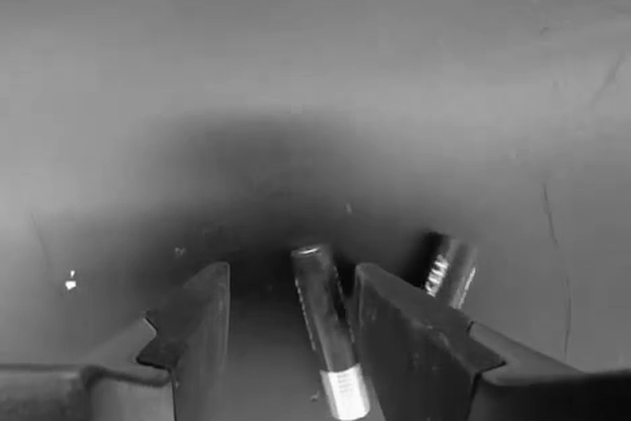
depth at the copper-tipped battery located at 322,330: 4.2 inches
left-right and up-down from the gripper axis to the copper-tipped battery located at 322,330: right: 0.3 inches / down: 0.3 inches
